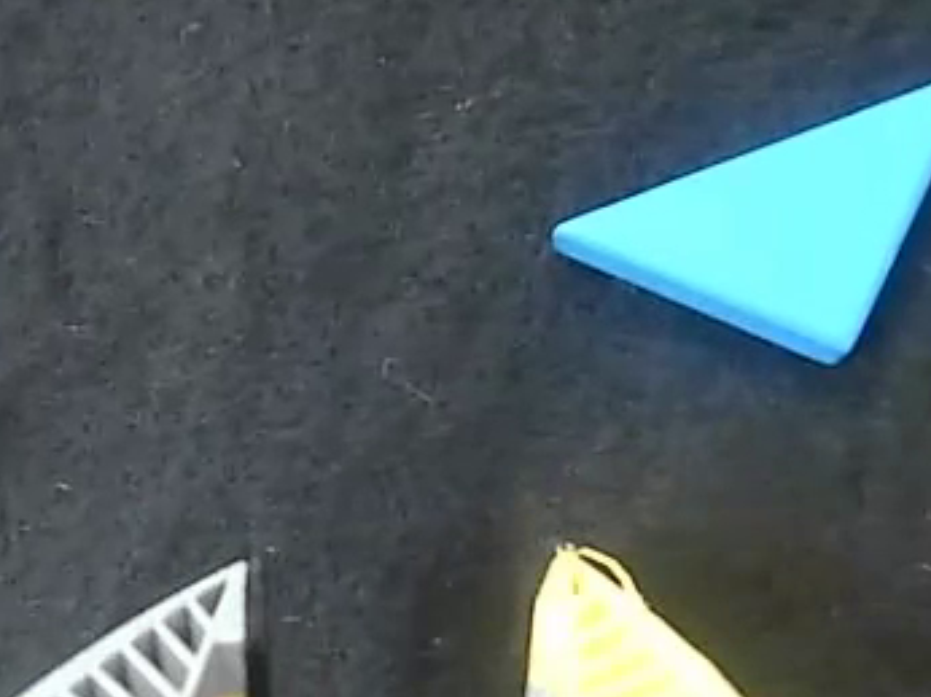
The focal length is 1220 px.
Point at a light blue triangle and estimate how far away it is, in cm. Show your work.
Pixel: (776, 222)
Edge pixels: (760, 149), (840, 363)
Apparent span = √((840 − 760)² + (363 − 149)²) = 228 px
True span ≈ 2.5 cm
Distance from the camera = focal length × true span ÷ apparent span = 1220 × 2.5 ÷ 228 = 13.4 cm
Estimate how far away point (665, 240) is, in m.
0.135
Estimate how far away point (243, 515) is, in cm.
14.7
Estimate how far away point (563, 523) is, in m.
0.138
